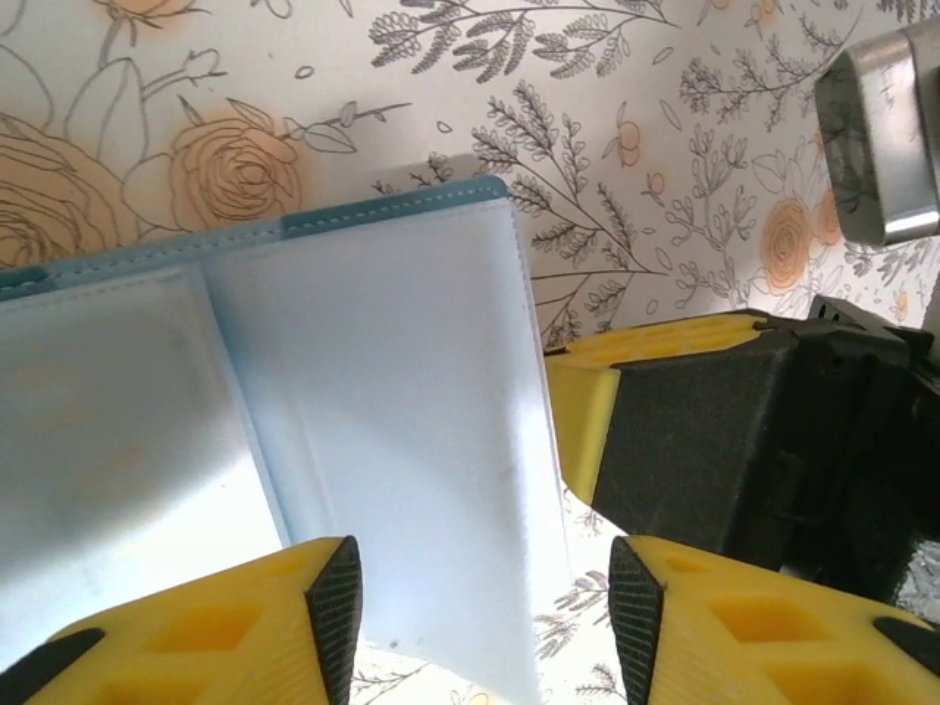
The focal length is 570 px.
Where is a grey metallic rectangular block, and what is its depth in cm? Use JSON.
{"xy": [881, 140], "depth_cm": 11.0}
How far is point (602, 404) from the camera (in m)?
0.13
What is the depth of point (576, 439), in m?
0.14
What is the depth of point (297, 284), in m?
0.12
